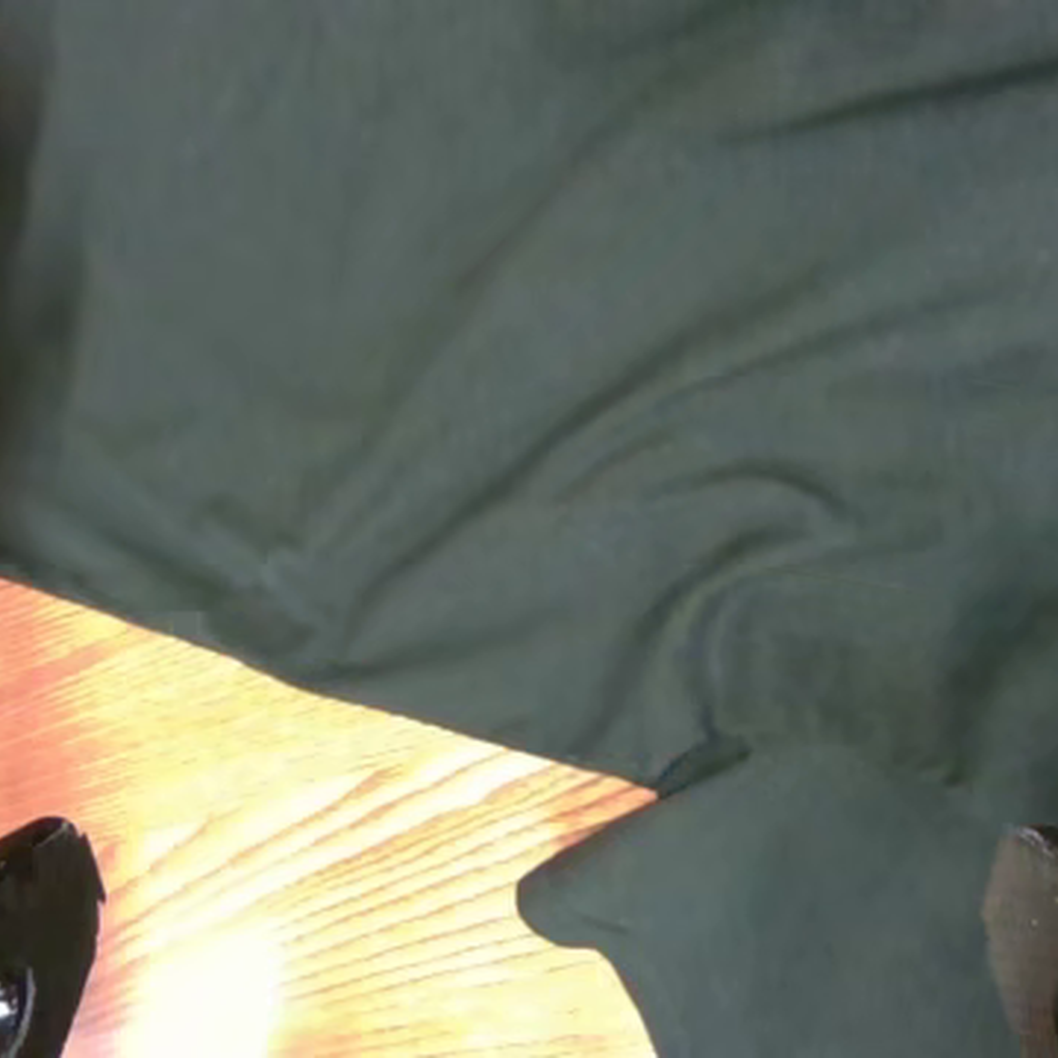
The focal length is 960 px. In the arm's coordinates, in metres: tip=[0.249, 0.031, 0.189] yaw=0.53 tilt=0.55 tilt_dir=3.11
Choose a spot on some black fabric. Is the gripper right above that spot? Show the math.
Black fabric: at (780, 401)
Going straight down, the gripper lands at: (866, 557)
Gap right in the picture ≈ -0.027 m
Gap up in the picture ≈ 0.043 m
Picture right, in the arm's axes = (cos(yaw), sin(yaw)) = (cos(0.53), sin(0.53)) = (0.863, 0.506)
Picture up, in the arm's axes = (-sin(yaw), cos(yaw)) = (-0.506, 0.863)
Move = gap right × picture right + gap up × picture up = -0.027 × (0.863, 0.506) + 0.043 × (-0.506, 0.863) = (-0.045, 0.023) m
Goal = tip + move = (0.249, 0.031) + (-0.045, 0.023) = (0.204, 0.054) m
Distance to move = √((-0.045)² + 0.023²) = 0.051 m
Lined up (within 0.02 m)? 0.051 ≥ 0.02, so no
